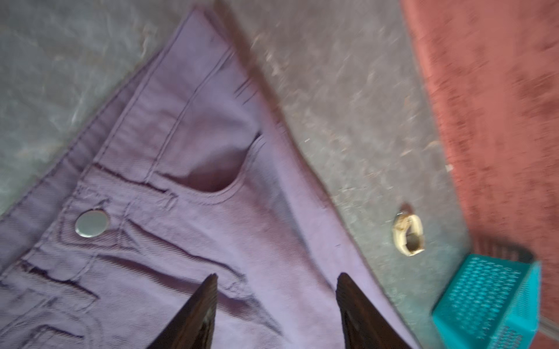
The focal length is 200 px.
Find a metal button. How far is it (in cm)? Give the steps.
Location: (92, 224)
Edges: (84, 213), (99, 234)
Span in the image = sqrt((99 - 84)**2 + (234 - 213)**2) = 26 px
Physical span ~ 1.9 cm
Distance = focal length * physical span / span in the image = 200 * 1.9 / 26 = 14.6 cm
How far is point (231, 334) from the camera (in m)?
0.22
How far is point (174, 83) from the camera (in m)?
0.16
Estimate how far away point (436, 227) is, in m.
0.41
